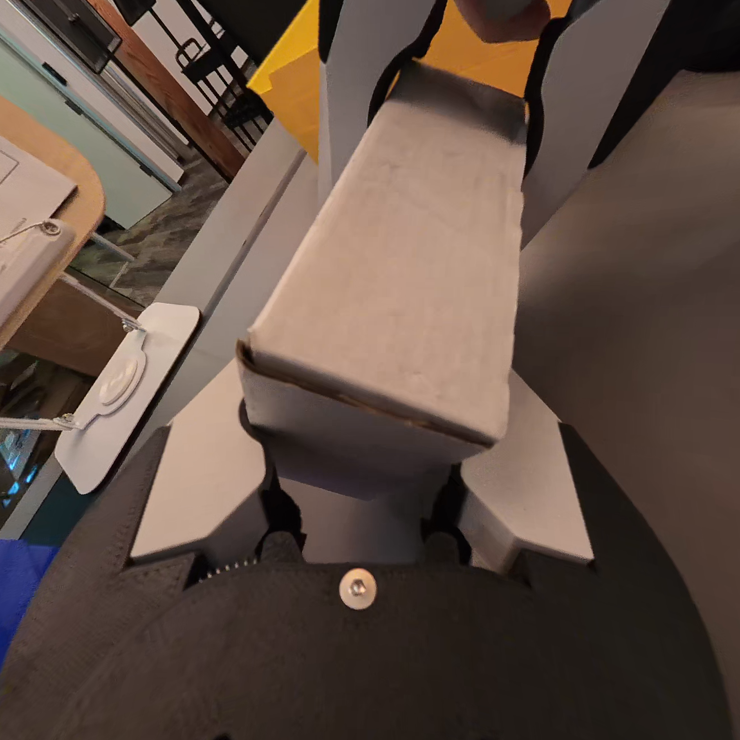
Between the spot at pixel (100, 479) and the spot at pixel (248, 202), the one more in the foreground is the spot at pixel (100, 479).
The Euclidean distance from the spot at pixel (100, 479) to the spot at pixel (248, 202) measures 384mm.
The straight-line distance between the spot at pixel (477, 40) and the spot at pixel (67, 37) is 2475mm.
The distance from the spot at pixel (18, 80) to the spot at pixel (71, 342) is 2509mm.
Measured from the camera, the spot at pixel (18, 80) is 2605mm away.
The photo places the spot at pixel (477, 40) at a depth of 200mm.
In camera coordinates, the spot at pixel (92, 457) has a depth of 338mm.
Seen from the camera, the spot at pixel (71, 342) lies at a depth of 2056mm.
